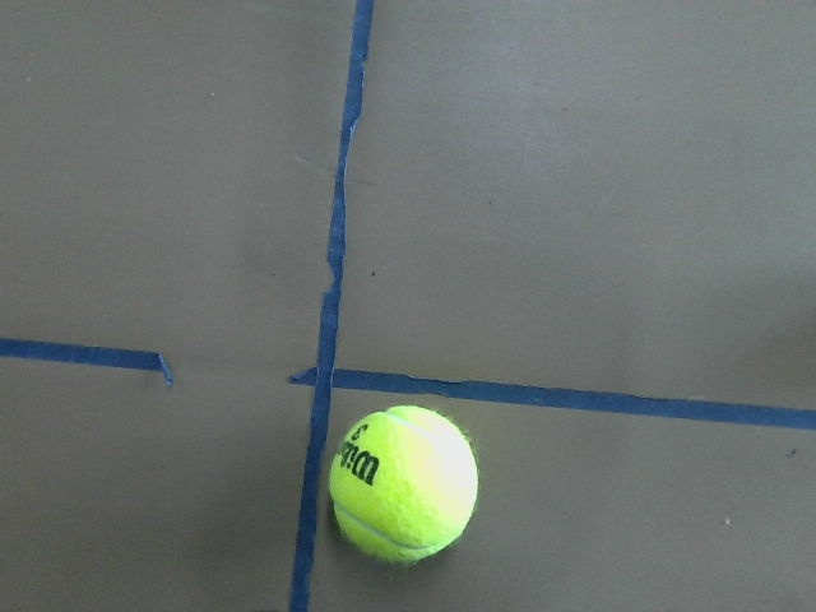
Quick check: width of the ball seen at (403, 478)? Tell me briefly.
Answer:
A grasp on the ball seen at (403, 478) requires a jaw opening of about 6.6 cm.
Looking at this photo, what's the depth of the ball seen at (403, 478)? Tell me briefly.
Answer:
Measured from the camera, the ball seen at (403, 478) is 24.5 cm away.
